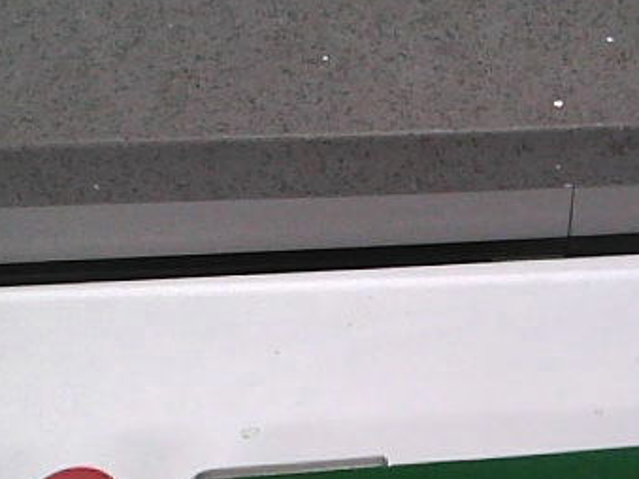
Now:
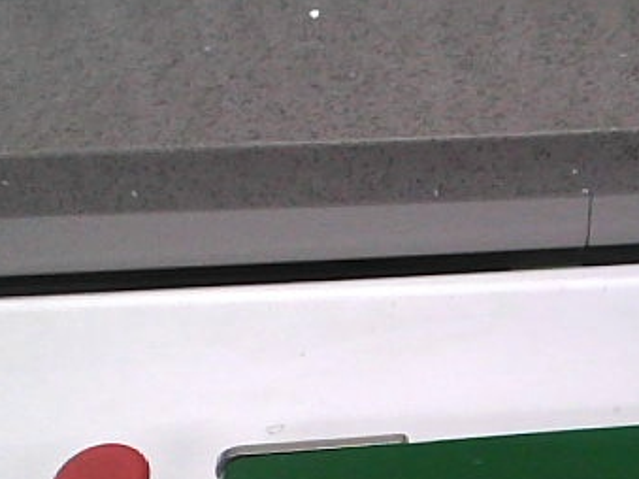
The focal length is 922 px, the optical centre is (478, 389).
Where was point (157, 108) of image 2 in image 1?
[119, 94]
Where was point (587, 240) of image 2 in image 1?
[570, 231]
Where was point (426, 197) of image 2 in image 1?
[404, 190]
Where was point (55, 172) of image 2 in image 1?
[12, 164]
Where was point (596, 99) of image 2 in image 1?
[581, 88]
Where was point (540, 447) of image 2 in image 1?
[522, 472]
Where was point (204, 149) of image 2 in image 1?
[170, 142]
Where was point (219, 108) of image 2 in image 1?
[185, 94]
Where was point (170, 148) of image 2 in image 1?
[134, 140]
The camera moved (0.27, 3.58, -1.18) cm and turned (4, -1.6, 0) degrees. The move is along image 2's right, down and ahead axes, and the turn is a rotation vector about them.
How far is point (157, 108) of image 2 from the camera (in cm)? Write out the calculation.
Same point in image 1: (119, 94)
Lens distortion: small
With the camera's turn undone = (119, 94) rotated by (-4, 1.6, 0) degrees = (155, 166)
Parallax in y = 166 − 108 = 58 px
Pixels from centre = 166 − 389 = -223 px
Depth = (focal length × move down − pixels from centre × move ahead) / parallax = (922 × 3.58 − (-223) × (-1.18)) / 58 = (3300.76 − 263.14) / 58 = 3037.62 / 58 = 52.4 cm
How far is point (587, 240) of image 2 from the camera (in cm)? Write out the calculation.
Same point in image 1: (570, 231)
Lens distortion: small
With the camera's turn undone = (570, 231) rotated by (-4, 1.6, 0) degrees = (595, 296)
Parallax in y = 296 − 240 = 56 px
Pixels from centre = 296 − 389 = -93 px
Depth = (focal length × move down − pixels from centre × move ahead) / parallax = (922 × 3.58 − (-93) × (-1.18)) / 56 = (3300.76 − 109.74) / 56 = 3191.02 / 56 = 57.0 cm
